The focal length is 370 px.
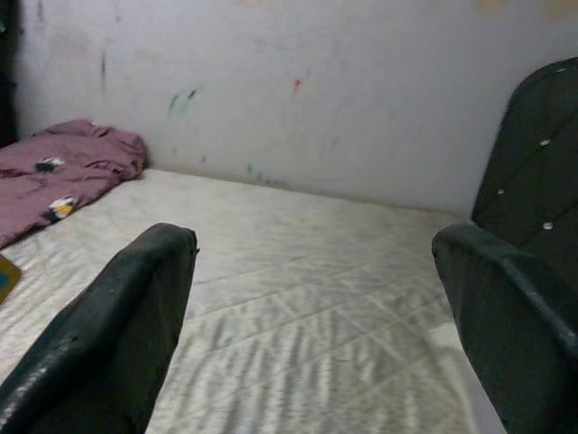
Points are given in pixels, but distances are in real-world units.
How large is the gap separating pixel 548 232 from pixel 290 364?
700 mm

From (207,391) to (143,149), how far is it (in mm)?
1069

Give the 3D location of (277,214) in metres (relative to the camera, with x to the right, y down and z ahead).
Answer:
(-0.036, 0.003, 1.154)

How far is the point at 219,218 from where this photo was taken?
1.088m

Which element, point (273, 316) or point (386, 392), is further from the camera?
point (273, 316)

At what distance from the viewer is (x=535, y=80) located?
3.504 feet

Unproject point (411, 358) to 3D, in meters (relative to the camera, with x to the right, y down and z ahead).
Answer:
(0.220, 0.261, 0.661)

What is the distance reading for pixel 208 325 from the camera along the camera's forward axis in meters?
0.681

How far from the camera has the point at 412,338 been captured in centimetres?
70.8

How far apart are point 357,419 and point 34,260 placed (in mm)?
741

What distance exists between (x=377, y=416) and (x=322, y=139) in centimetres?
94.6

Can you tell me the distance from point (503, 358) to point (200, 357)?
1.985ft

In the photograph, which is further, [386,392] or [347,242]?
[347,242]

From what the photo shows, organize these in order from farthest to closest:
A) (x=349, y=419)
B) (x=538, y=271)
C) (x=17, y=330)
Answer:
(x=17, y=330), (x=349, y=419), (x=538, y=271)

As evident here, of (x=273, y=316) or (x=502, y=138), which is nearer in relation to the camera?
(x=273, y=316)

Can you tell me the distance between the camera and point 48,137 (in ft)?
4.339

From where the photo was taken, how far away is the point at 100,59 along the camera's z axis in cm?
132.3

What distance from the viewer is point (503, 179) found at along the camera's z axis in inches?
43.95

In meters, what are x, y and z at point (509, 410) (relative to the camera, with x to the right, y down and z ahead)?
(0.043, 0.038, 0.072)

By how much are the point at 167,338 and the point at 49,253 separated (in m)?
0.923

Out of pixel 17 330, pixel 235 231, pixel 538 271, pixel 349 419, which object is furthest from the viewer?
pixel 235 231

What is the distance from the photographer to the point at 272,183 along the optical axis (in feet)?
4.574

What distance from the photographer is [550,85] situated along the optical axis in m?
0.987
